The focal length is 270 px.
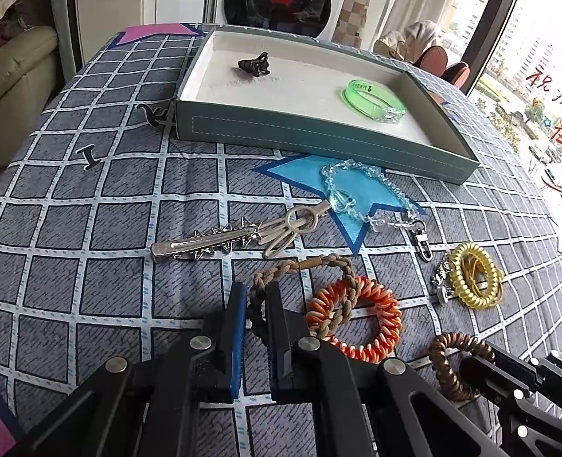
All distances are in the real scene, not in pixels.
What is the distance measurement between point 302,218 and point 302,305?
0.183 ft

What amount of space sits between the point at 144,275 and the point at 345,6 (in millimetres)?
1483

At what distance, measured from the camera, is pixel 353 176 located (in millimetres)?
208

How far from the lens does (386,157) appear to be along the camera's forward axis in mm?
216

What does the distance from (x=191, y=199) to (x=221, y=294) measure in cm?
6.3

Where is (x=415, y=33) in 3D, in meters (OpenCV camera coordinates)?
(0.554, -0.751, 0.779)

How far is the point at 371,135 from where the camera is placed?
7.66 inches

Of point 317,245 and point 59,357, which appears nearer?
point 59,357

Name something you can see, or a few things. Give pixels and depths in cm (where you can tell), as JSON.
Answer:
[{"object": "orange spiral hair tie", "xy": [382, 317]}, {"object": "gold spiral hair tie", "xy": [474, 282]}, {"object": "brown braided rope bracelet", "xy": [308, 271]}, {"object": "teal tray", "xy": [297, 134], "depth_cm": 19.2}, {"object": "silver spiked hair clip", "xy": [235, 237], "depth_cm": 15.0}, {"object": "green bangle", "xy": [375, 100]}]

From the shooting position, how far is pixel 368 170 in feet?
0.701

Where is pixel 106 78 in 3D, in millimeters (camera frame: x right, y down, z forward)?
(-194, -170, 228)

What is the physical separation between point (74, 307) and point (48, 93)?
115.3 cm

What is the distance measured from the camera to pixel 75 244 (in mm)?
129

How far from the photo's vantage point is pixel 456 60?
774 mm

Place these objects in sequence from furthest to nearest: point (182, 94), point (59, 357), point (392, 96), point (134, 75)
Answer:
point (392, 96)
point (134, 75)
point (182, 94)
point (59, 357)

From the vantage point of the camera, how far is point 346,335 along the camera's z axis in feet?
0.447

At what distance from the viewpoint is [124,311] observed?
116 mm

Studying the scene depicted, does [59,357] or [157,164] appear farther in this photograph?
[157,164]
